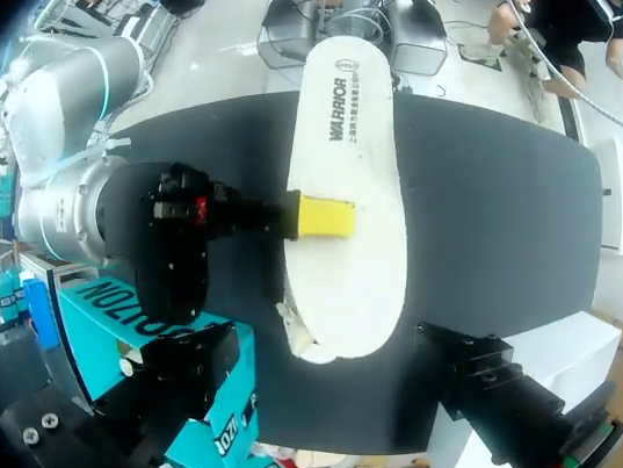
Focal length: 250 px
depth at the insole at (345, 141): 0.16 metres
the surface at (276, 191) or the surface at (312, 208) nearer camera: the surface at (312, 208)
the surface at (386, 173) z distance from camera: 0.15 metres
